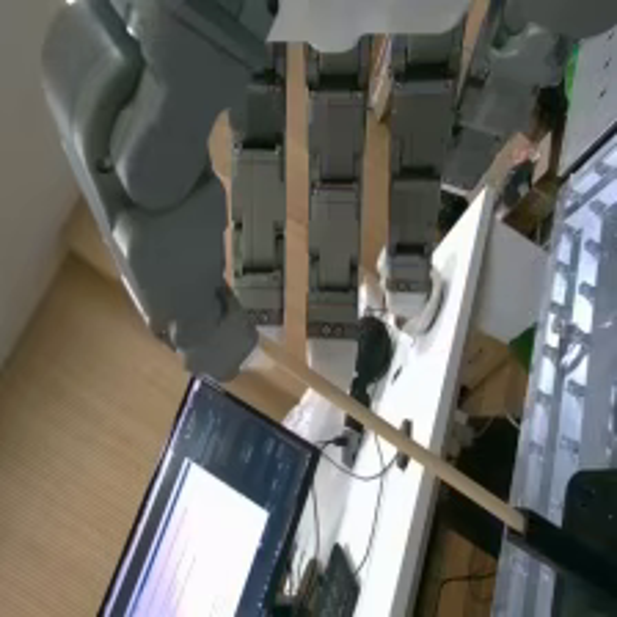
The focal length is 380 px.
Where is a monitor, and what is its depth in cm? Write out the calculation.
Position in the image: (213, 532)
Endpoints: (148, 496), (289, 552)
Apparent size = √((289 − 148)² + (552 − 496)²) = 152 px
Real size ≈ 32.0 cm
Distance from the camera = focal length × real size / apparent size = 380 × 32.0 / 152 = 80.0 cm
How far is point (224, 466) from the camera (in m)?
0.83
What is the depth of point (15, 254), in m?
2.03
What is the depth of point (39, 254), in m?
2.22
